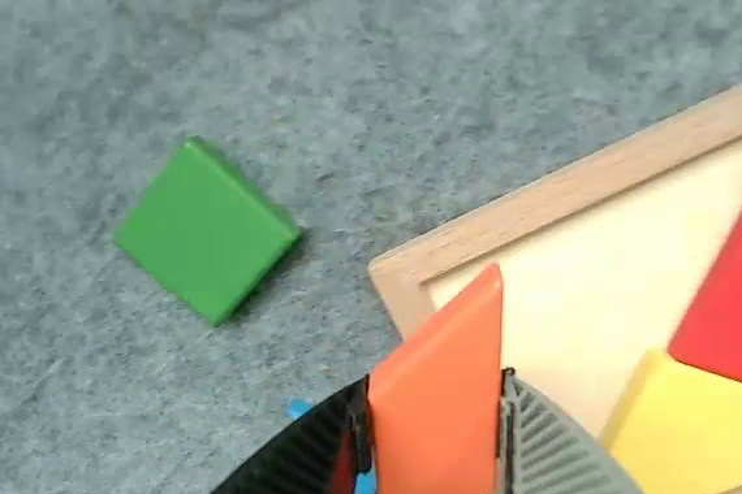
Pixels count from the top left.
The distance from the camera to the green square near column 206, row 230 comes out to 14.9 cm.
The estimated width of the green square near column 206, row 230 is 3.6 cm.
